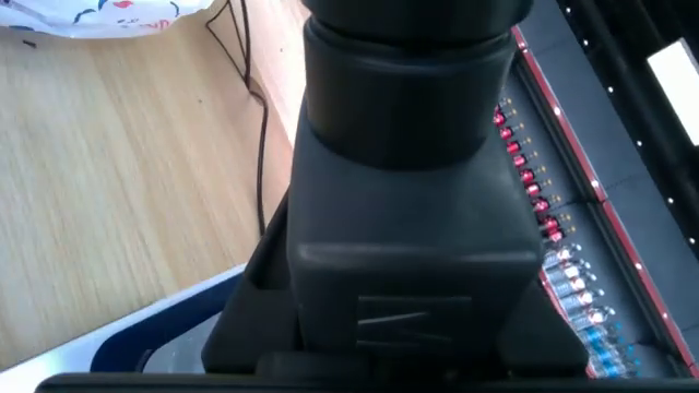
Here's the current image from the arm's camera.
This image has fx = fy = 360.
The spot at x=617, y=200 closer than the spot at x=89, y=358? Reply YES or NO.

NO

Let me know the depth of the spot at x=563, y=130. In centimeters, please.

175.9 cm

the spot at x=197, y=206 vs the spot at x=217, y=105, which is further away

the spot at x=217, y=105

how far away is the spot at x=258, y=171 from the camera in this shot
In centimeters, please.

37.5 cm

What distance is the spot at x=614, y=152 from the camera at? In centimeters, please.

182.0 cm

